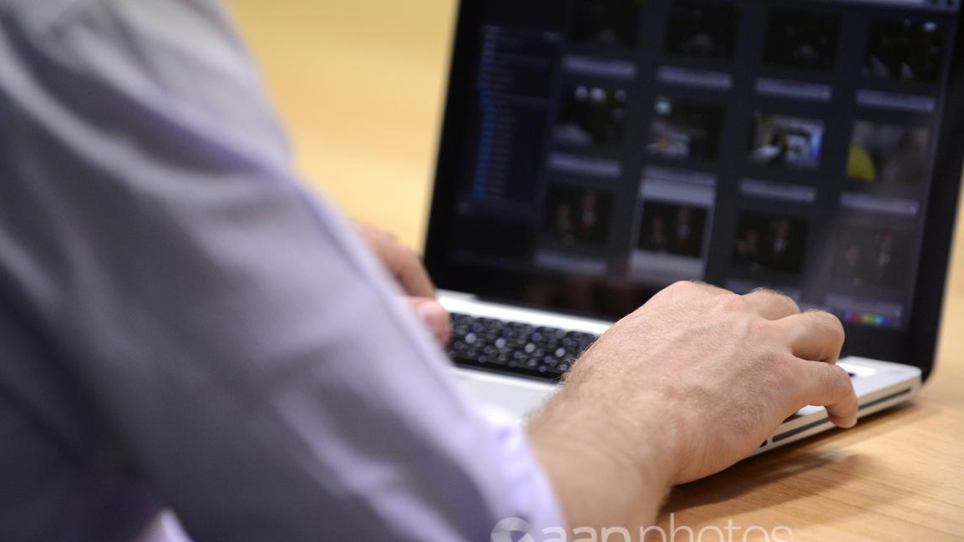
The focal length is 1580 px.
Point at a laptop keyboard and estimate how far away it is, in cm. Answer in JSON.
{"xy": [515, 346], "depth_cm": 98.9}
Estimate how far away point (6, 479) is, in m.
0.612
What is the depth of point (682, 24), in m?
1.071
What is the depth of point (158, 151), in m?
0.594
